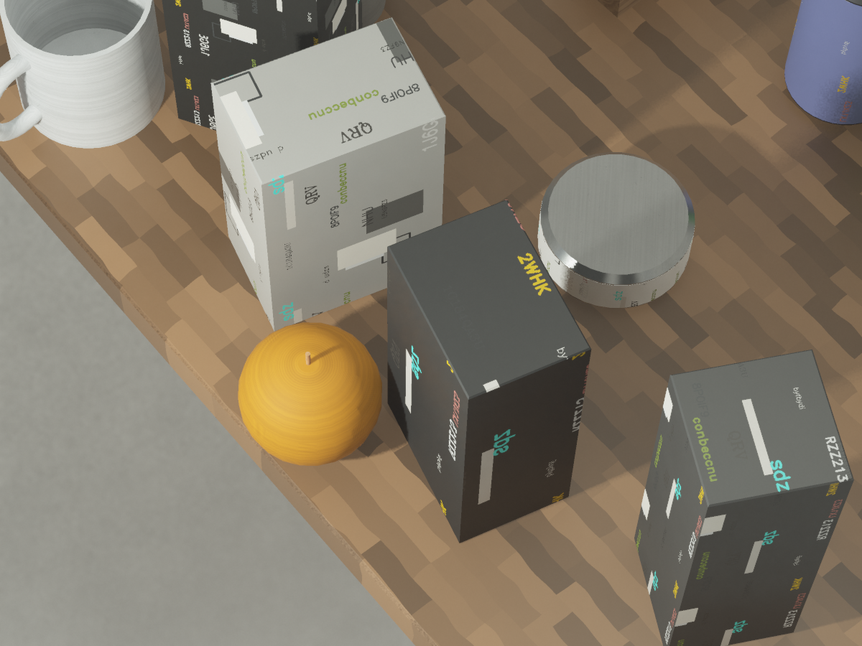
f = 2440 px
camera to the can at (615,230) distance pls
Answer:
4.4 ft
What's the z-distance of the box at (328,168) from the camera?
Answer:
4.0 ft
How far away does the spot at pixel (792,87) sit from the point where this was shot?
Answer:
4.6 ft
Can you estimate how far the spot at pixel (513,637) is from the box at (328,168)?
Answer:
0.9 ft
How much distance lies between the spot at pixel (322,602) and the can at (615,230), point to point?
Answer:
2.8 ft
Say the depth of the spot at pixel (438,84).
Answer:
4.6 ft
Depth check: which is nearer the camera, the spot at pixel (786,525) or the spot at pixel (581,274)?
Answer:
the spot at pixel (786,525)
Estimate depth: the spot at pixel (146,252).
Answer:
4.5 ft
